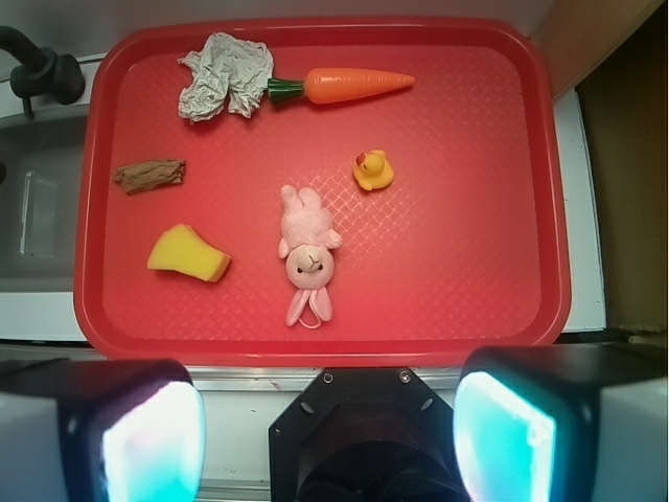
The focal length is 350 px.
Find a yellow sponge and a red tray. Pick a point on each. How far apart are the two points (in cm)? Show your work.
Yellow sponge: at (188, 254), depth ≈ 26.4 cm
Red tray: at (481, 294), depth ≈ 28.2 cm
Difference in the image plane ≈ 23.7 cm
Depth difference = 28.2 - 26.4 = 1.8 cm
Straight-line distance = sqrt(difference in the image plane^2 + depth difference^2) = sqrt(23.7^2 + 1.8^2) = 23.8 cm
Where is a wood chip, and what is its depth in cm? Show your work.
Pixel: (151, 177)
Opposite edges: (147, 161), (153, 189)
Apparent size = sqrt((153 - 147)^2 + (189 - 161)^2) = 29 px
True size ≈ 2.4 cm
Depth = focal length * true size / apparent size = 350 * 2.4 / 29 = 29.0 cm
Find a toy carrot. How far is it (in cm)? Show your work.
Pixel: (344, 85)
Opposite edges: (268, 85), (410, 85)
Apparent size = 410 - 268 = 142 px
True size ≈ 12.4 cm
Depth = focal length * true size / apparent size = 350 * 12.4 / 142 = 30.6 cm
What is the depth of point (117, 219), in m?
0.299
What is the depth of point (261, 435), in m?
0.278
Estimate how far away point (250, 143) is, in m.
0.302
